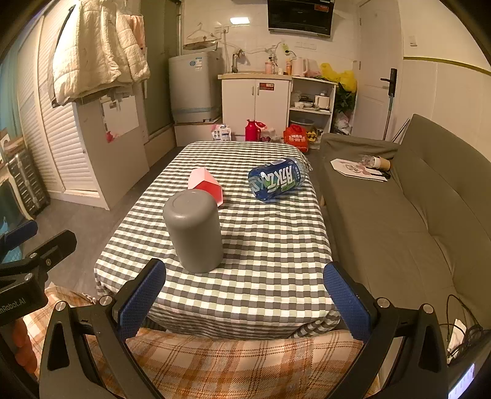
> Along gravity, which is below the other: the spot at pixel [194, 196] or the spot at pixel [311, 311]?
The spot at pixel [311, 311]
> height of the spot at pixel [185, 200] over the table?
Approx. 0.10 m
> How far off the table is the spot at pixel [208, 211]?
Approx. 0.10 m
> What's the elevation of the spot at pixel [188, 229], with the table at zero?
Approx. 0.09 m
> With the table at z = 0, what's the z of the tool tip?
Approx. 0.13 m
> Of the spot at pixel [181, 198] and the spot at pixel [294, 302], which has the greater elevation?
The spot at pixel [181, 198]
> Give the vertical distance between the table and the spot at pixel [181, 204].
Approx. 0.10 m
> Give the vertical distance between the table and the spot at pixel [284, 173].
Approx. 0.05 m
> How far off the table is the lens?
Approx. 0.24 m
